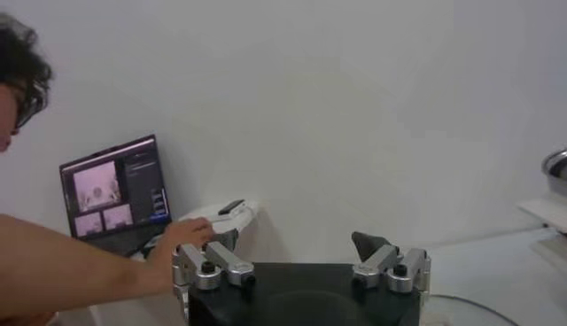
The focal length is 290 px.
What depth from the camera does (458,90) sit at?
1.987 feet

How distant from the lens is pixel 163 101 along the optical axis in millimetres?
774

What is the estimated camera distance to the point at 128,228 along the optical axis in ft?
2.64

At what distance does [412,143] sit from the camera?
64.6 centimetres

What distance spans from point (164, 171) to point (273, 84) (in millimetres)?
390

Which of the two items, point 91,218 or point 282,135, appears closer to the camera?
point 282,135

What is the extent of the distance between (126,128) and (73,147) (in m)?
0.21

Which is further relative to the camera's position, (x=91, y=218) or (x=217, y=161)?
(x=91, y=218)

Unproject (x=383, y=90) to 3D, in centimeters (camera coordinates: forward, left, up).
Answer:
(64.0, -21.6, 16.1)

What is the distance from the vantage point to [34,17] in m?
0.83

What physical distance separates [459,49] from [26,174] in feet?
4.22

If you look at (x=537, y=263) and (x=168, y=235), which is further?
(x=537, y=263)

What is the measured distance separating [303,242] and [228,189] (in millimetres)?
240

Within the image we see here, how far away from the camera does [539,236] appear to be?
0.59 metres

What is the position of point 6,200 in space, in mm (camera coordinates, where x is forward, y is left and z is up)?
(984, 949, -124)

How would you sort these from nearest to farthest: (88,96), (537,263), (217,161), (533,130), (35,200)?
1. (537,263)
2. (533,130)
3. (217,161)
4. (88,96)
5. (35,200)

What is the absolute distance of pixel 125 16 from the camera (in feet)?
2.49

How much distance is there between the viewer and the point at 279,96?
696 millimetres

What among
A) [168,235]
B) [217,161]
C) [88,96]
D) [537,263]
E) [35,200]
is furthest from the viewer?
[35,200]

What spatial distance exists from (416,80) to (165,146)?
648 mm

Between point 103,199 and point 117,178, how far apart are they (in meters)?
0.08

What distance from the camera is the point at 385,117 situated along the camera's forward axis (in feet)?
2.13

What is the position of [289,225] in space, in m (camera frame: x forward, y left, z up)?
(0.748, -0.011, -0.157)
